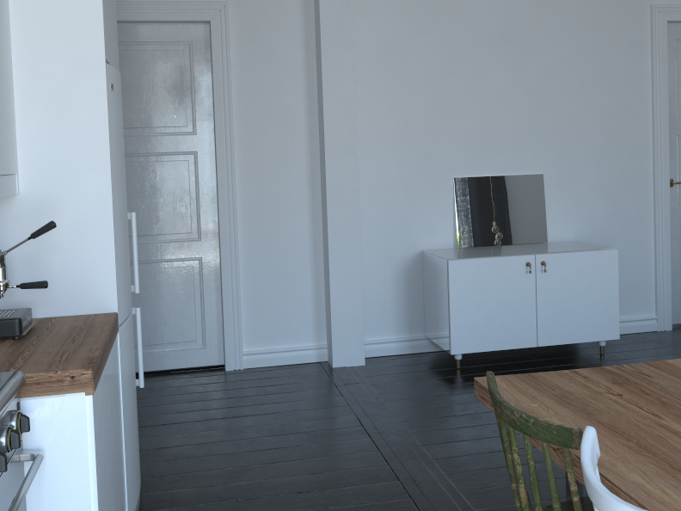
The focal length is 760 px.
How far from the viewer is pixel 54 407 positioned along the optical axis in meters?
2.06

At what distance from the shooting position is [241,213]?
5128mm

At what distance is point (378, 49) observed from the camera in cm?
518

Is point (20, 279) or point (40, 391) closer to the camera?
point (40, 391)

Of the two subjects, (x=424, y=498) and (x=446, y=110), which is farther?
(x=446, y=110)

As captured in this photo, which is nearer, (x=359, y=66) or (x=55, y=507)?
(x=55, y=507)

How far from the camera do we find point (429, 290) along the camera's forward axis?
5.31 meters

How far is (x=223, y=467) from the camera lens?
11.9 ft

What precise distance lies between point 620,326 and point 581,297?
0.89 metres

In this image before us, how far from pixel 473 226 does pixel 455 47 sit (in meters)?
1.28

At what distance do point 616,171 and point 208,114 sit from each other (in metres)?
3.04

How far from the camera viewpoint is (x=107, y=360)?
2419 mm

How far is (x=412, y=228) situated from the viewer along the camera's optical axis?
5.38m

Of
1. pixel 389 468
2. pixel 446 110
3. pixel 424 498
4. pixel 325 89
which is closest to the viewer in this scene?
pixel 424 498

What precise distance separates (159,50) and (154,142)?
0.61 meters

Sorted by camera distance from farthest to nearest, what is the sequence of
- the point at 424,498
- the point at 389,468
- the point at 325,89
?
the point at 325,89 → the point at 389,468 → the point at 424,498

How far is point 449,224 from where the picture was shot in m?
5.44

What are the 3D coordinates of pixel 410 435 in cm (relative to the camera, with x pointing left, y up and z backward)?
(-35, -90, -392)

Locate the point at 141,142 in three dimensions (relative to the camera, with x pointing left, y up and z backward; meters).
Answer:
(1.32, 0.75, -4.99)

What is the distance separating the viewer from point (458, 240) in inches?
213

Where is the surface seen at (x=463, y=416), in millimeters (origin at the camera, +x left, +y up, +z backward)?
(-660, -864, -4170)

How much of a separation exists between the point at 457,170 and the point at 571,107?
1.00m

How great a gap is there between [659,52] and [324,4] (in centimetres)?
261
